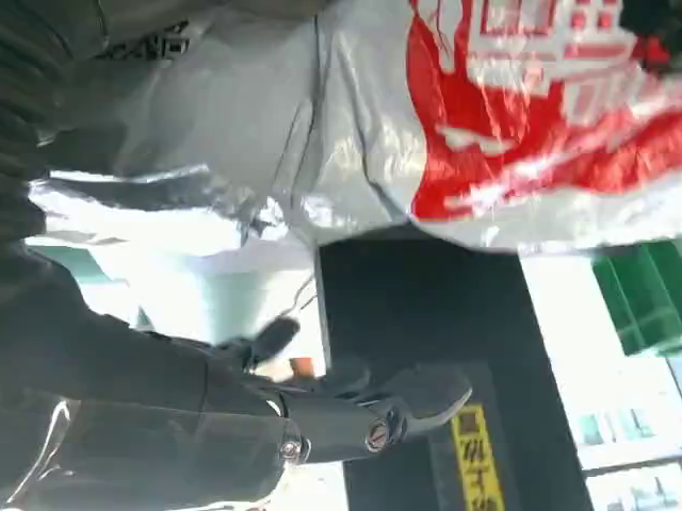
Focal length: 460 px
From the camera's viewpoint, the closer of the surface at column 395, row 462 and the surface at column 410, row 318 is the surface at column 395, row 462.
The depth of the surface at column 375, row 273 is 32.2 cm.
Looking through the camera, the surface at column 408, row 347 is about 29.9 cm away.
